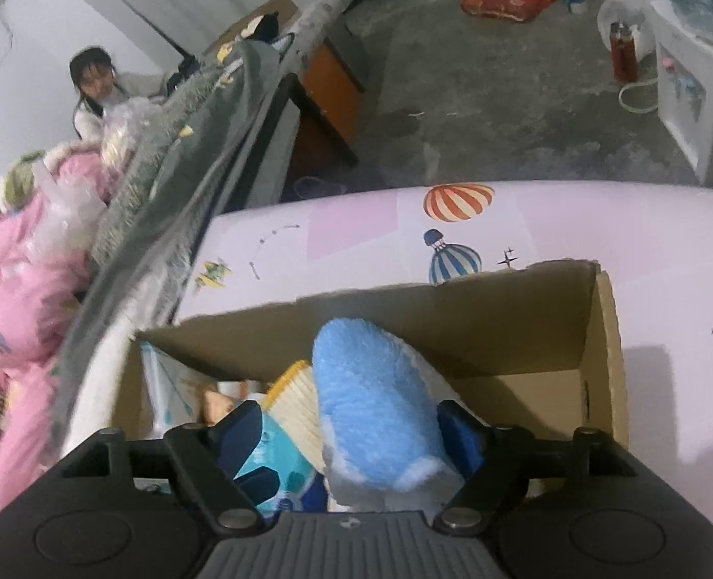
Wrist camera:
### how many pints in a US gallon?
8 pints

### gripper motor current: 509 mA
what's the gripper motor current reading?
The gripper motor current is 509 mA.

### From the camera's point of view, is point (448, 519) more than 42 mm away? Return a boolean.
true

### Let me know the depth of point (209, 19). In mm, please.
2041 mm

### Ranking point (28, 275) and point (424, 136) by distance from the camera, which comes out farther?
point (424, 136)

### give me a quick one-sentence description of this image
A black gripper is over an open cardboard box holding a fluffy blue and white item and some packages, with a person near a cluttered bed in the background.

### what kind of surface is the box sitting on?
It's on a pale pink and white tabletop or cover printed with hot air balloons.

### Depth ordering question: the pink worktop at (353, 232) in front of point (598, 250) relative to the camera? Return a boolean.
false

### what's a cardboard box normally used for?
Storing or shipping things

